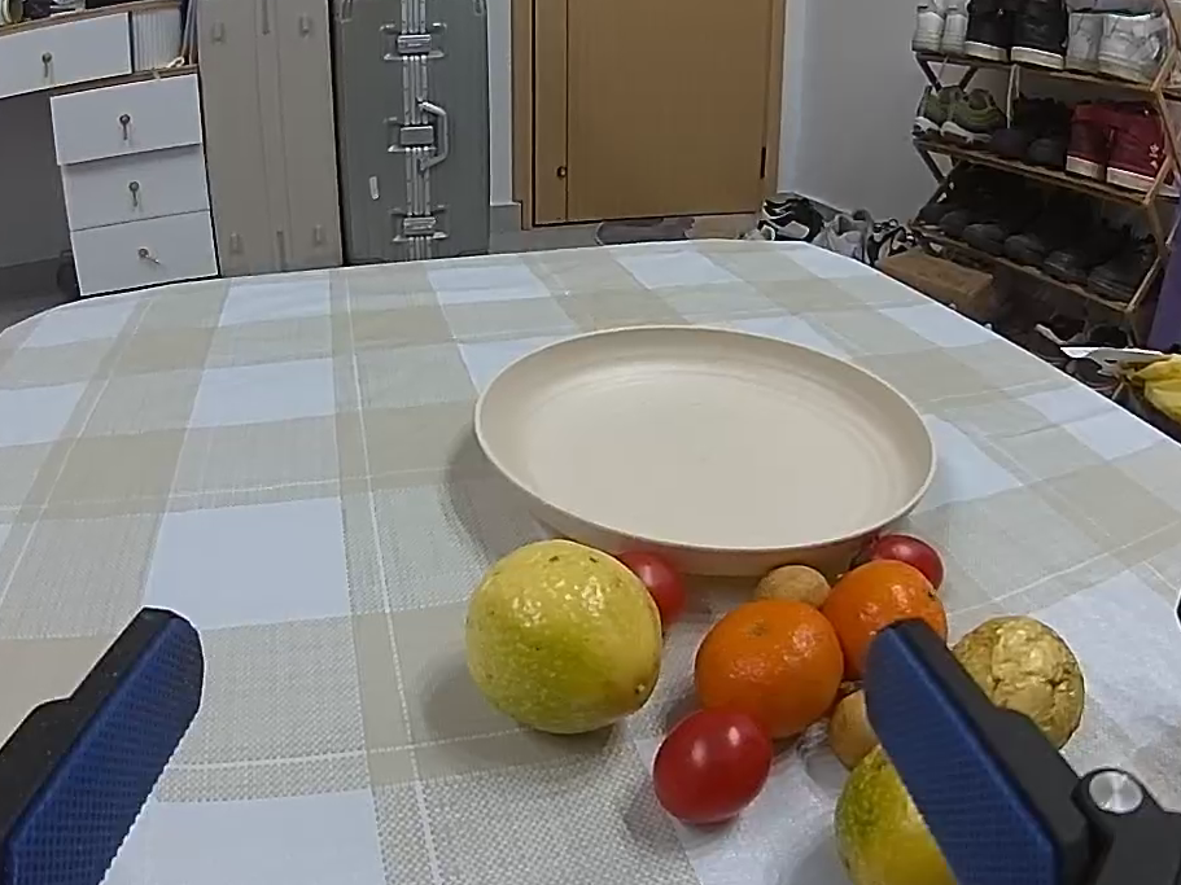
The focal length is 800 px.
If the robot must push one through a tight opening, which is the riskier choice, the red tomato seen at [714, 758] or the yellow fruit seen at [563, 629]? The yellow fruit
A slot cut to match the width of the yellow fruit seen at [563, 629] is used for the red tomato seen at [714, 758]. Is the slot too wide or too narrow for it? Too wide
